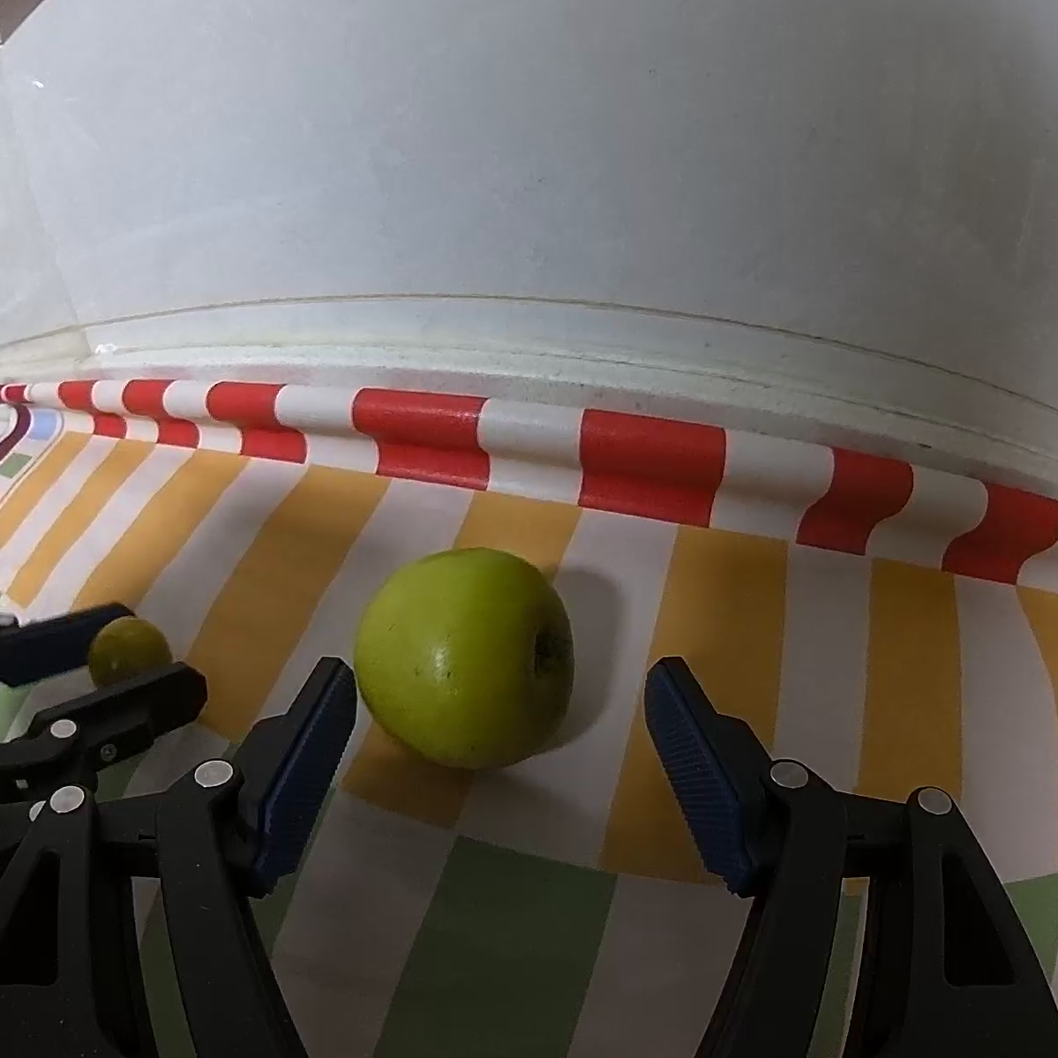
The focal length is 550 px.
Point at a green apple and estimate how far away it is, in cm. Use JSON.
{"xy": [464, 657], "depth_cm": 9.8}
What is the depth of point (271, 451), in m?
0.211
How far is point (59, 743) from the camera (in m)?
0.081
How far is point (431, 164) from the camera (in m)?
0.134
